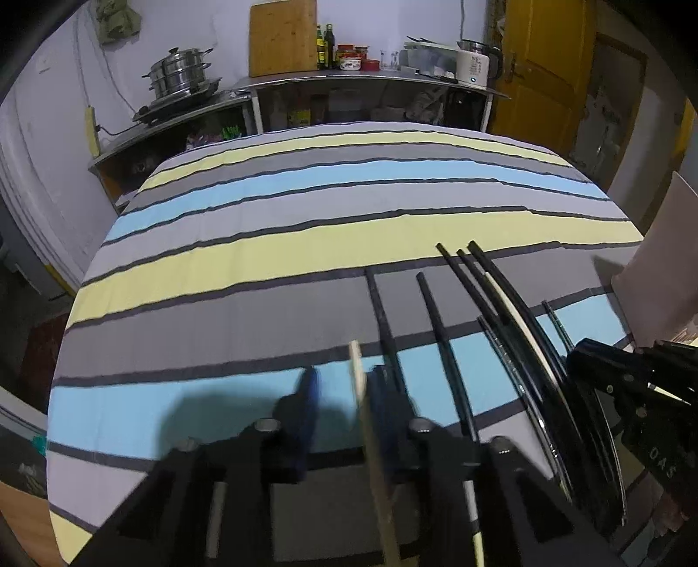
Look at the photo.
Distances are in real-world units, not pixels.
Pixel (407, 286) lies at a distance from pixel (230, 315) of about 10.5 cm.
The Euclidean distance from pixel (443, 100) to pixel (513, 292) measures 147.1 cm.
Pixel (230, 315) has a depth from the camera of 14.5 cm.
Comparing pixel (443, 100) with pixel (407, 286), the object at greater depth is pixel (443, 100).
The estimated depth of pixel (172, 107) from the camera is 62.0 cm.
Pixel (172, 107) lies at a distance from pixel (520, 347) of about 115.6 cm.
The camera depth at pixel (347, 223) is 18.9 cm.
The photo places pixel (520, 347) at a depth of 13.1 cm.
